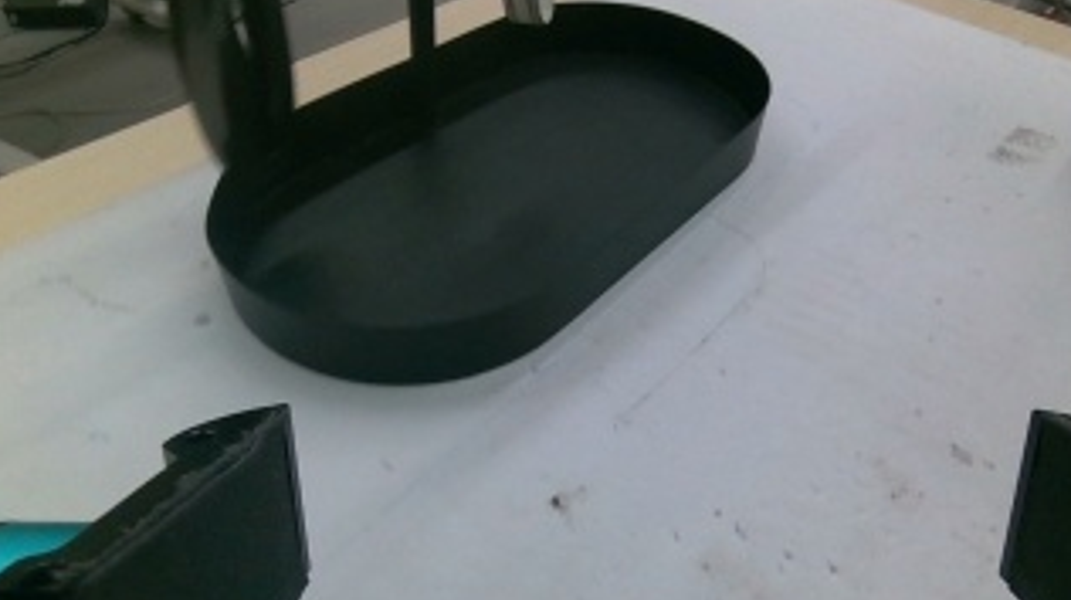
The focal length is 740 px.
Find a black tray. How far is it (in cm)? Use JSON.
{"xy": [438, 205], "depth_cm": 33.5}
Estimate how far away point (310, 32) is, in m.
1.623
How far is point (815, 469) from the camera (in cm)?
25.5
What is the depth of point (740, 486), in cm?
24.8
